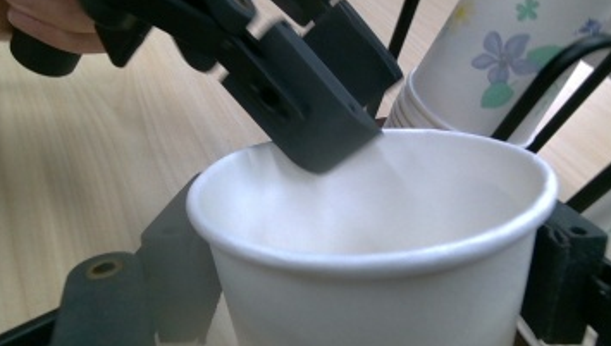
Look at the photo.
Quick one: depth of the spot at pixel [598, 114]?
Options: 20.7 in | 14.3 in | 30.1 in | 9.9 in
14.3 in
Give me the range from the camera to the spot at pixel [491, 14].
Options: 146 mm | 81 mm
146 mm
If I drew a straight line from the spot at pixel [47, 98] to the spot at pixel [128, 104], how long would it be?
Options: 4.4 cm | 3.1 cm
4.4 cm
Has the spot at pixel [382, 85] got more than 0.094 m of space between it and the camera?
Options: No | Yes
Yes
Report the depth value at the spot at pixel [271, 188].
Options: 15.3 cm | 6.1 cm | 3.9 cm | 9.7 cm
9.7 cm
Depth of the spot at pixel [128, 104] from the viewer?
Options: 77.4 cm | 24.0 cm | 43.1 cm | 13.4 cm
24.0 cm
